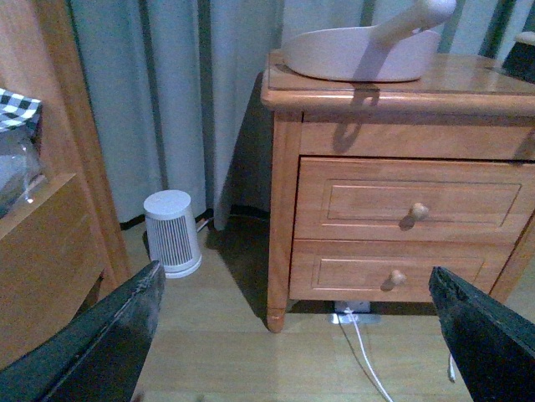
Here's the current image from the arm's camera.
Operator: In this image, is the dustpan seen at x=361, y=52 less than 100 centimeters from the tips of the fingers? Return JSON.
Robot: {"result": true}
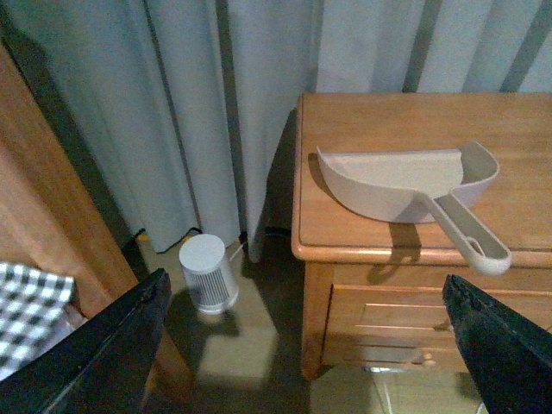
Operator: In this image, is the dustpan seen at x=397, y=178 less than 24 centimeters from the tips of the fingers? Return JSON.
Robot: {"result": false}
